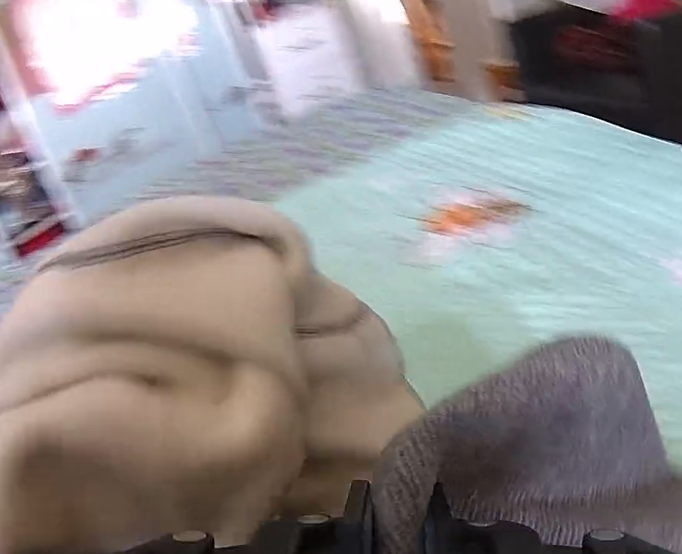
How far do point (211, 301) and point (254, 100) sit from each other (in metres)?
2.291

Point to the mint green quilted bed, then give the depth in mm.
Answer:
[662, 243], 404 mm

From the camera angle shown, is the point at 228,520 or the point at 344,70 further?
the point at 344,70

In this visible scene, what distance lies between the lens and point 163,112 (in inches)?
86.70

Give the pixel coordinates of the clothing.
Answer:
[554, 424]

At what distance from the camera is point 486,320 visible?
40.4 cm

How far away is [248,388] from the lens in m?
0.146

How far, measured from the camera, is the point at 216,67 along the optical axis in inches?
86.88

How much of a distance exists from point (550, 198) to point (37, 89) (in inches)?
86.31

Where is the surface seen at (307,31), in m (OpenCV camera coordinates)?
(-0.156, -1.022, 2.221)

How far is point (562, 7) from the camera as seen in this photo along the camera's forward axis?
152.2cm

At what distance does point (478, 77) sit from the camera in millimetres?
2826

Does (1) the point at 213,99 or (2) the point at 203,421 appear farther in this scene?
(1) the point at 213,99

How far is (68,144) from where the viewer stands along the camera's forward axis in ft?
7.023

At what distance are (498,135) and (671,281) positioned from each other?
0.472 m

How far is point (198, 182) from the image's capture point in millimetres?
1267

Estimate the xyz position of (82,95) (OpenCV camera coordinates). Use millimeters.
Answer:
(-1056, -765, 2085)

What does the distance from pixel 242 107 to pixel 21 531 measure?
91.46 inches

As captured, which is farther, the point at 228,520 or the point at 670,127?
the point at 670,127
